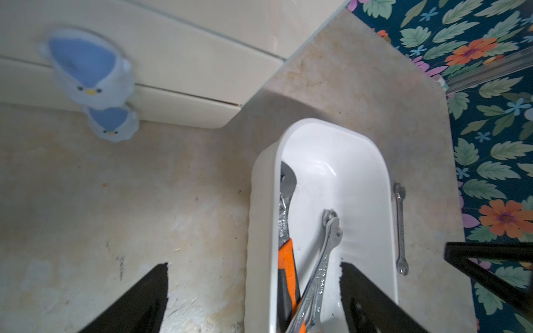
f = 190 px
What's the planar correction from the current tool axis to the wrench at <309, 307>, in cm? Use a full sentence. The in-plane displacement from the gripper axis to the wrench at <309, 307> amounts to 5.7 centimetres right and 13.5 centimetres down.
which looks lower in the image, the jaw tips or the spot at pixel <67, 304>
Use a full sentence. The spot at pixel <67, 304> is lower in the image.
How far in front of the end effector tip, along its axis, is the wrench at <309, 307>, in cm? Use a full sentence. In the gripper's forward direction, the gap from the tips to the wrench at <309, 307> measures 5.6 centimetres.
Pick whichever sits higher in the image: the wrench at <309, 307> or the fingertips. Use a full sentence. The fingertips are higher in the image.
